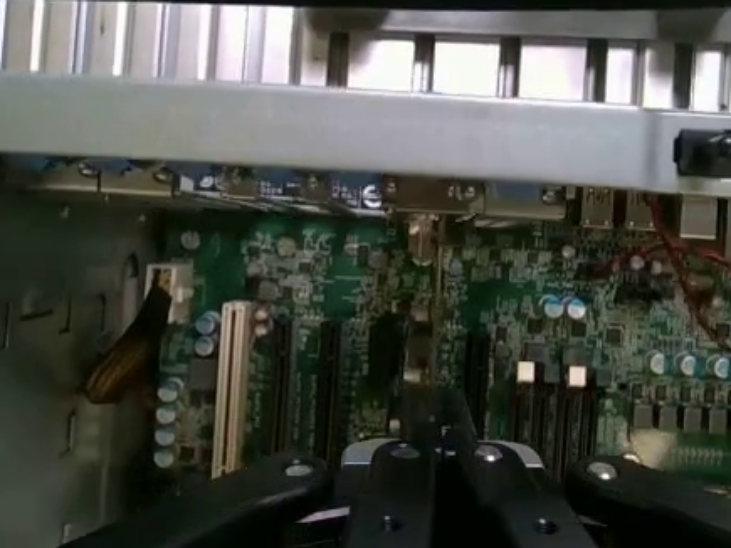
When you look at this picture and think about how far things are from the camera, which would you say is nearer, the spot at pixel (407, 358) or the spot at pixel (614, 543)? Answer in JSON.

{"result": "spot at pixel (614, 543)"}

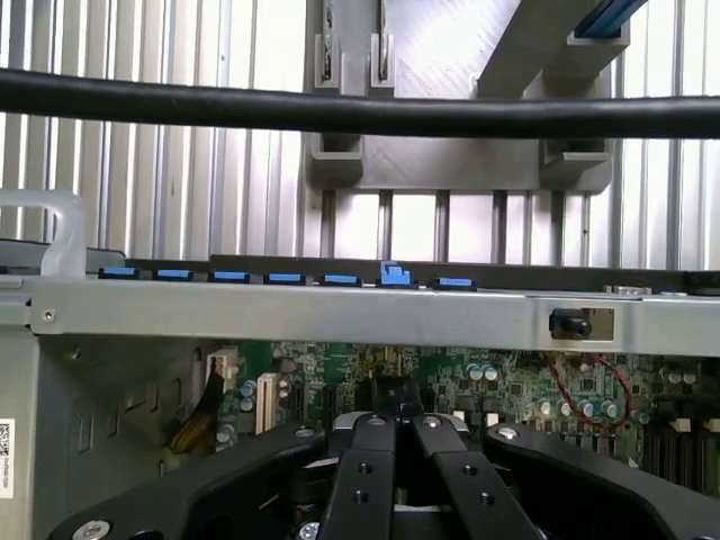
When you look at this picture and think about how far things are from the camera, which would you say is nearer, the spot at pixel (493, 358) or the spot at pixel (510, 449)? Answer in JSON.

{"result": "spot at pixel (510, 449)"}

